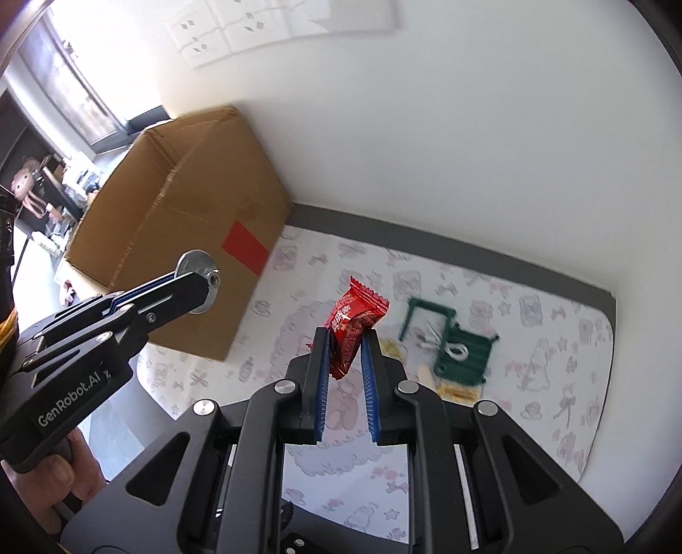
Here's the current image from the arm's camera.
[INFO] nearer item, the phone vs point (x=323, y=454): no phone visible
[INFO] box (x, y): (x=179, y=239)
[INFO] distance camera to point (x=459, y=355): 30 cm
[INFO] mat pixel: (x=554, y=341)
